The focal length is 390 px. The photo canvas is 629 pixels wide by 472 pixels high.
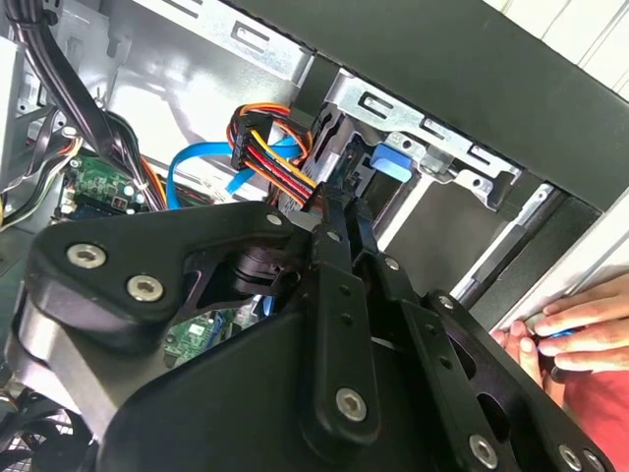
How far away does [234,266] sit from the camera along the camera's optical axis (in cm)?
11.1

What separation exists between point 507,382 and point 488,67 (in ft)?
0.32

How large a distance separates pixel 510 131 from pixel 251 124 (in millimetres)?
100

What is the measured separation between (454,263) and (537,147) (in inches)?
3.22

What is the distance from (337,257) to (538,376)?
0.40m

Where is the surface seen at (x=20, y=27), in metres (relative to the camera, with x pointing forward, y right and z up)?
(0.146, -0.111, 0.078)

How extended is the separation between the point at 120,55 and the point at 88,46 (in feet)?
0.05

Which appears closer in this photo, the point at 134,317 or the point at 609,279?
the point at 134,317

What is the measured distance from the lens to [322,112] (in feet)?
0.76

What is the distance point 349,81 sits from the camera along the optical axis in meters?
0.13

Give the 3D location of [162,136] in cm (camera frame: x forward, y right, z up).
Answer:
(30.6, -11.9, 7.6)

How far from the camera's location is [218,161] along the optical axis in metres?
0.32

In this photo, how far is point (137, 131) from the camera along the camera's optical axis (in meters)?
0.30

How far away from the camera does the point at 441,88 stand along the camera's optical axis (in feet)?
0.42

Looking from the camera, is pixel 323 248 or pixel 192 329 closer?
pixel 323 248

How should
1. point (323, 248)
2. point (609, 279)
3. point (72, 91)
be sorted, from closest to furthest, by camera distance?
point (323, 248) < point (72, 91) < point (609, 279)

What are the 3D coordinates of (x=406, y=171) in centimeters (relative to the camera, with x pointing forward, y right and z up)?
(15.5, 3.7, 2.4)

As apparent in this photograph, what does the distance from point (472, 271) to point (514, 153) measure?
0.06m

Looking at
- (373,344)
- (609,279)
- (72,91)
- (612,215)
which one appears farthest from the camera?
(609,279)

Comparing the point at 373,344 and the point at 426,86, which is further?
the point at 426,86

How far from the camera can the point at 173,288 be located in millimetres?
75

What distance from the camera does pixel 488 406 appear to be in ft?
0.32

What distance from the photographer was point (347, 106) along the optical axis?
136 millimetres
